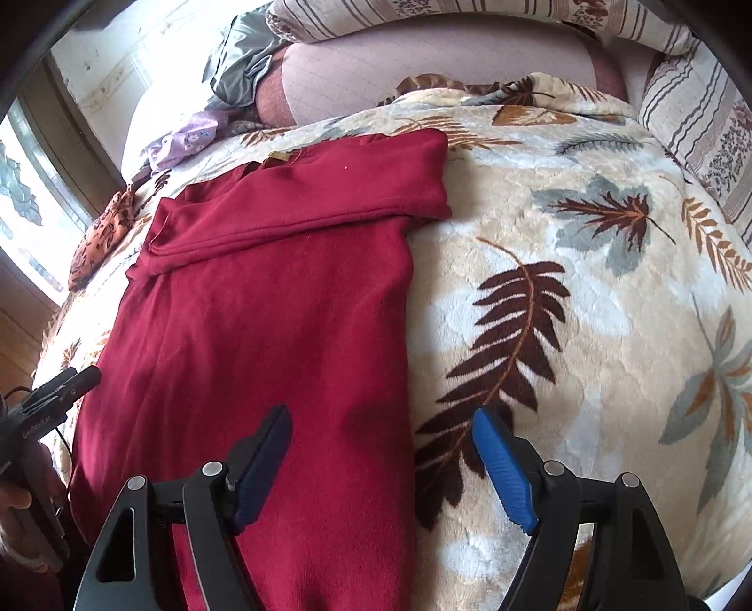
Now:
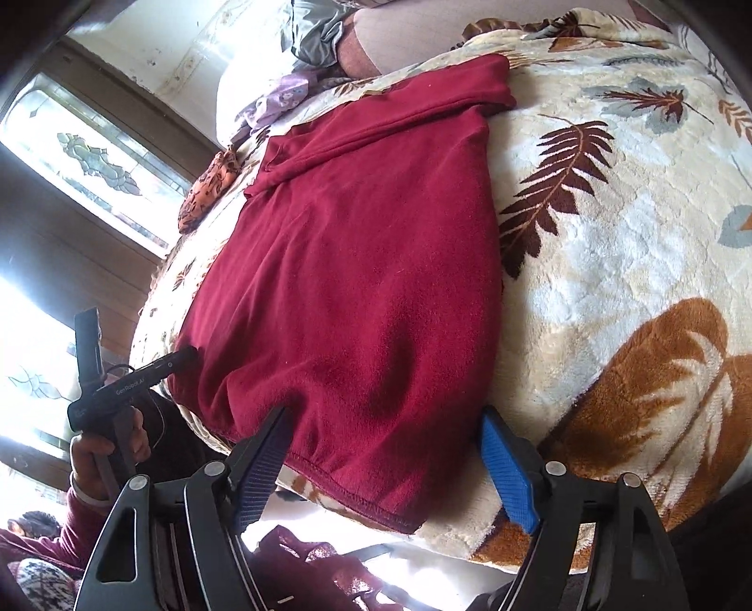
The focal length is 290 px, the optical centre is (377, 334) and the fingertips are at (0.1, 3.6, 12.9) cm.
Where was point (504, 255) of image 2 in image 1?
[418, 500]
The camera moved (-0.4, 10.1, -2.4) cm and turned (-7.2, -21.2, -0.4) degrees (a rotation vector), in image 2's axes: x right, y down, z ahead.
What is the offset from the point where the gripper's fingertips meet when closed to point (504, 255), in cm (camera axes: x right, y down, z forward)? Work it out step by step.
Same point in image 1: (418, 500)
Lens distortion: too large to triangulate
Estimated depth ≈ 13.3 cm
Right of the camera ≈ 6.4 cm
Down from the camera ≈ -4.0 cm
Offset = (right, down, depth) - fingertips = (6.4, -4.0, 13.3) - (0.1, 3.6, 12.9) = (6.3, -7.6, 0.4) cm
Would closing now pinch that exact spot? no
